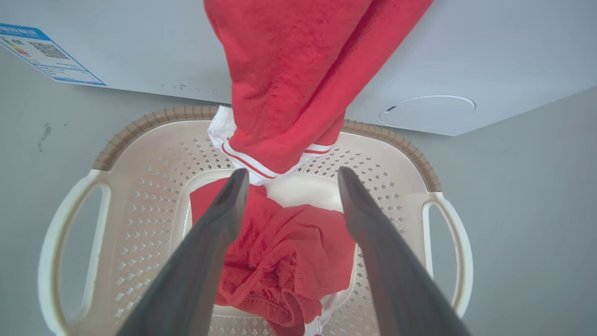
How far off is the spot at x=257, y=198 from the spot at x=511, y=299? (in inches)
~18.3 in
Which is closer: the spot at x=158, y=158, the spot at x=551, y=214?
the spot at x=158, y=158
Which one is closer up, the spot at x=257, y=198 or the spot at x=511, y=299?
the spot at x=257, y=198
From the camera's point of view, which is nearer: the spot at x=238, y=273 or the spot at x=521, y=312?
the spot at x=238, y=273
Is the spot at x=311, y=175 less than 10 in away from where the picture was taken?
no
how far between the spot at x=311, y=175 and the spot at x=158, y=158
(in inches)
~7.6 in
